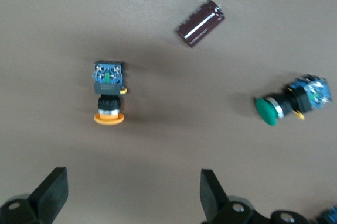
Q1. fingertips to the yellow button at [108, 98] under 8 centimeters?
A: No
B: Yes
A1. A

